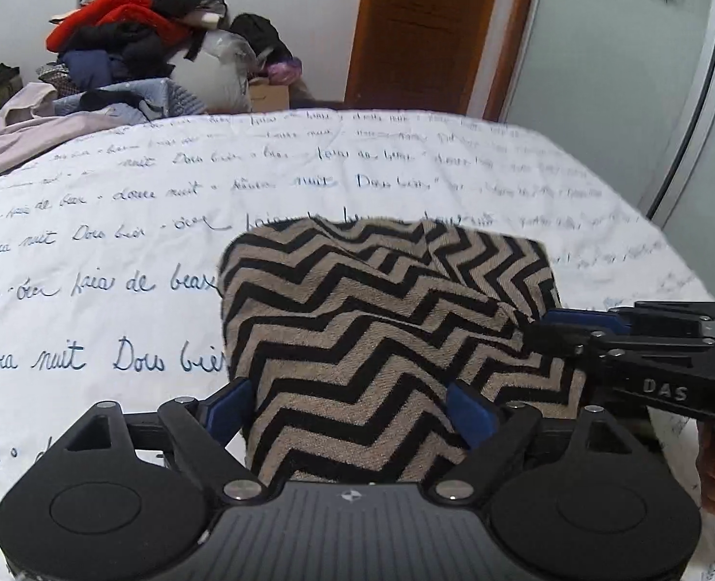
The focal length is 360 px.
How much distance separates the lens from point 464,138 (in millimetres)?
481

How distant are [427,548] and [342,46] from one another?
2.40 m

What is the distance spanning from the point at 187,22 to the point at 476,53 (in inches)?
72.45

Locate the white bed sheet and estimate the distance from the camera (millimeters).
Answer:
[111, 246], 238 millimeters

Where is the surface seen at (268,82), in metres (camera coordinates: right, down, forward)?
(-0.468, -1.112, 1.655)

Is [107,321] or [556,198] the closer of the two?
[107,321]

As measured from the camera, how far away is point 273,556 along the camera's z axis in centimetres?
4.2

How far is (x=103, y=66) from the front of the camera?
98.9 cm

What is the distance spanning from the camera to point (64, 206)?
0.27 m

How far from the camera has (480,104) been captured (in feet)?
7.29

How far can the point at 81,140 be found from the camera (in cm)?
38.7

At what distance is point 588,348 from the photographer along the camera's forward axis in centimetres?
16.1

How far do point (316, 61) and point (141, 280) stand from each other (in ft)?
7.23

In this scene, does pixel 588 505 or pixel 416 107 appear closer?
pixel 588 505

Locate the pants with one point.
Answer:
[373,324]

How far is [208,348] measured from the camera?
190 mm

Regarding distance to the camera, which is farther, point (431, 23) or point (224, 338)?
point (431, 23)

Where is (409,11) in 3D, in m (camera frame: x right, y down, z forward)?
(0.332, -1.739, 1.730)

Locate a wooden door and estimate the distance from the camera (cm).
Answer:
[422,39], 188.5 cm

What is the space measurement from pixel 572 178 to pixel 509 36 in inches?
40.08
